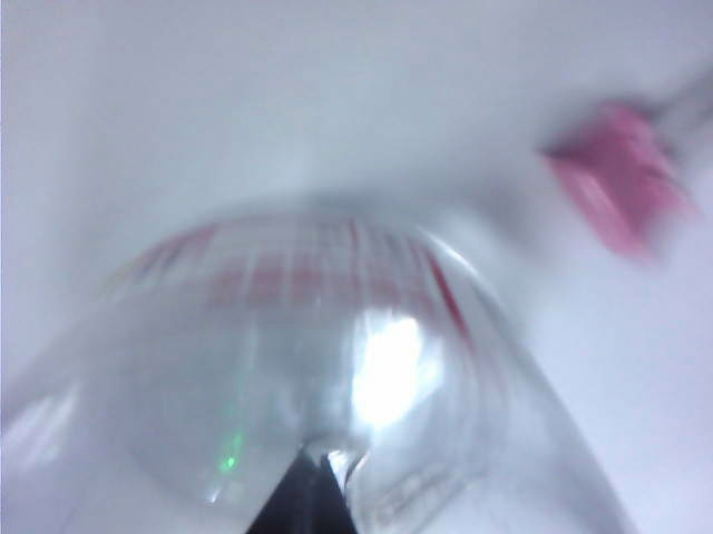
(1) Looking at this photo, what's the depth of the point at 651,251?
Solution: The camera is 111 millimeters from the point at 651,251.
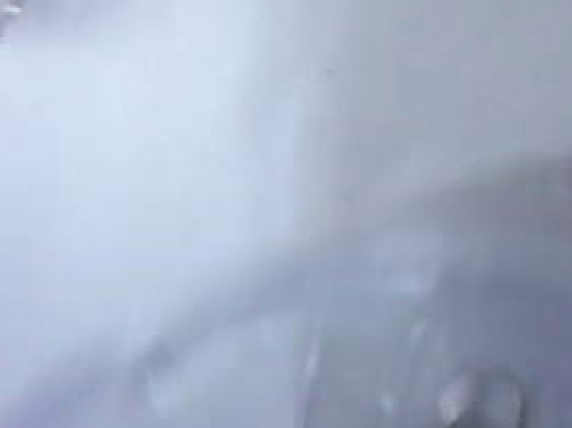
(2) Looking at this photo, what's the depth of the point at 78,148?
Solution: The camera is 170 millimeters from the point at 78,148.
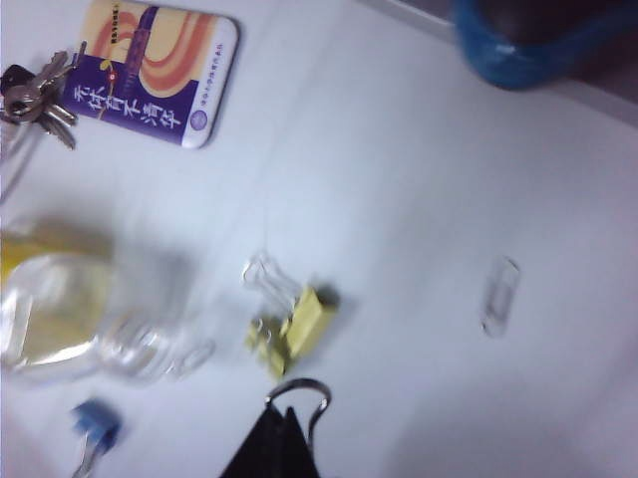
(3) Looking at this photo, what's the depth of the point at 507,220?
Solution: The camera is 177 millimeters from the point at 507,220.
